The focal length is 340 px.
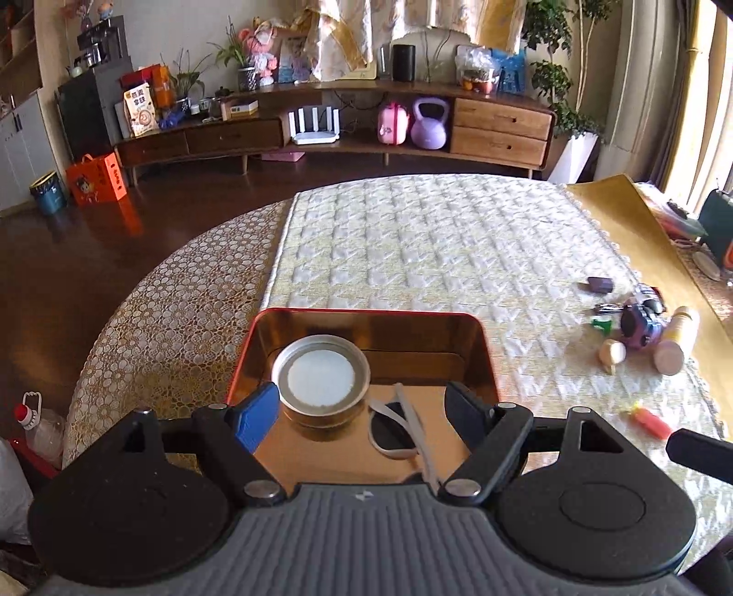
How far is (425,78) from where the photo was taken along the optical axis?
155.8 centimetres

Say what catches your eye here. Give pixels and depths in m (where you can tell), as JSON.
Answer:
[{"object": "cream bulb", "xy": [612, 353], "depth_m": 0.277}, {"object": "wooden cylinder", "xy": [678, 339]}, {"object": "dark block", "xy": [600, 284], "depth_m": 0.365}, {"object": "white lid", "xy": [321, 378], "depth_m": 0.264}, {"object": "gold mat", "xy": [642, 239], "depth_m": 0.475}, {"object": "purple toy", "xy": [639, 323], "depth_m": 0.281}]

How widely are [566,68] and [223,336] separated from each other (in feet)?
6.413

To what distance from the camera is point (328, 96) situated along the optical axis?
159.2 centimetres

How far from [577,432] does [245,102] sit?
1.916 m

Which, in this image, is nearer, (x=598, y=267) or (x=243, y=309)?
(x=243, y=309)

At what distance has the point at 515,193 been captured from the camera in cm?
55.5

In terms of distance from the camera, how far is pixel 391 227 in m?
0.463

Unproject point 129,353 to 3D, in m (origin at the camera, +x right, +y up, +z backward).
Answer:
(-0.259, -0.052, -0.317)

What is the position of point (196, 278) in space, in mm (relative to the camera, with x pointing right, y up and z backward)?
(-211, 36, -402)

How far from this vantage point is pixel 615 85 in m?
1.141

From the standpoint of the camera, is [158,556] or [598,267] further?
[598,267]

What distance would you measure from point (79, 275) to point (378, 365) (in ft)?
5.384

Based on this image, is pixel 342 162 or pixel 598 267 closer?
pixel 598 267

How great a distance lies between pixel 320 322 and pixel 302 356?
32mm

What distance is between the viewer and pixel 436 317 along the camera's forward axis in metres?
0.266

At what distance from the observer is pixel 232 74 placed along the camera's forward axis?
155.3 centimetres

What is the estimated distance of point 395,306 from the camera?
35.8 cm
